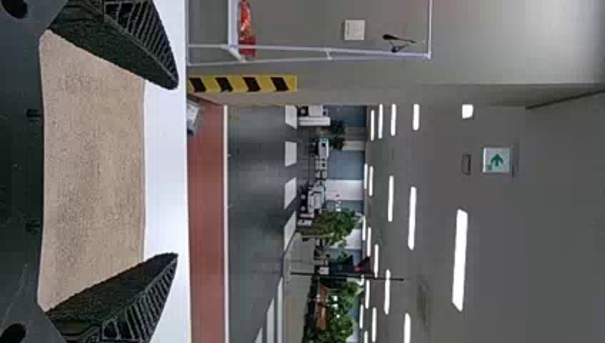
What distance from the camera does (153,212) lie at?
1.402 feet

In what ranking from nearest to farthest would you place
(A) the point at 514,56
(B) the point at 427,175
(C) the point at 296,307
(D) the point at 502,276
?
(A) the point at 514,56 < (D) the point at 502,276 < (B) the point at 427,175 < (C) the point at 296,307

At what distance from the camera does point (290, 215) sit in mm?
7575

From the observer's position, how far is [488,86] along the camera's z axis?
1.936 m

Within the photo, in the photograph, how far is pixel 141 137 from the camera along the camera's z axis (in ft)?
1.287

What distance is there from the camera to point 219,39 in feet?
6.670

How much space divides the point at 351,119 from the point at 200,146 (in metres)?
9.782

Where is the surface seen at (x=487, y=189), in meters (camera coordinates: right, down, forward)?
(1.994, 0.207, 3.316)

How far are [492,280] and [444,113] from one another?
254.3 cm

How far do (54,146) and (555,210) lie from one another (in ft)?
9.570

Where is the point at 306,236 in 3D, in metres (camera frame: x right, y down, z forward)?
(0.097, 1.900, 8.876)

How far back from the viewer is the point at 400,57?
192.3cm

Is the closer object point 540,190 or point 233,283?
point 540,190

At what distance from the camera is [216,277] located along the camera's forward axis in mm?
3047

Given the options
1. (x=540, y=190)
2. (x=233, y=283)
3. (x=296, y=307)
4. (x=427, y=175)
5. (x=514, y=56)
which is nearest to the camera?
(x=514, y=56)

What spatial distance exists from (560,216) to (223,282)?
2991 mm

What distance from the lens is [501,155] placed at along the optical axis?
2781 millimetres

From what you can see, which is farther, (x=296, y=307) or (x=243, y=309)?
(x=296, y=307)

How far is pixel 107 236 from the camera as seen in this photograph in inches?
13.18

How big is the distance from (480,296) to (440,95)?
8.066ft

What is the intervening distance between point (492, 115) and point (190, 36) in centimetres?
299.3

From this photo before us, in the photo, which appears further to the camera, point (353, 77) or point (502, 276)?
point (502, 276)

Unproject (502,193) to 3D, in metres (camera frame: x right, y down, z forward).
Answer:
(1.957, 0.229, 2.996)
